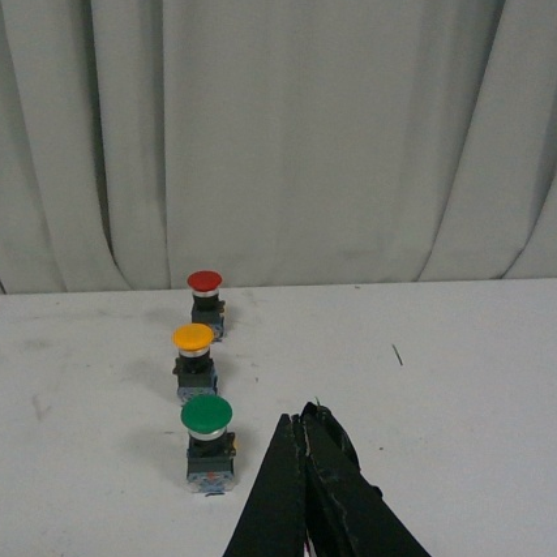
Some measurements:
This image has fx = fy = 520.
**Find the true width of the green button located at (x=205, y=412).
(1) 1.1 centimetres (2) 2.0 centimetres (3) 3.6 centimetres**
3

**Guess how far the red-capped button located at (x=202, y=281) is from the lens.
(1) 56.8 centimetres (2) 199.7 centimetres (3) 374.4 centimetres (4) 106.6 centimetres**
1

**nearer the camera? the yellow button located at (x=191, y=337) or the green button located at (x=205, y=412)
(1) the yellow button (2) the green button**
2

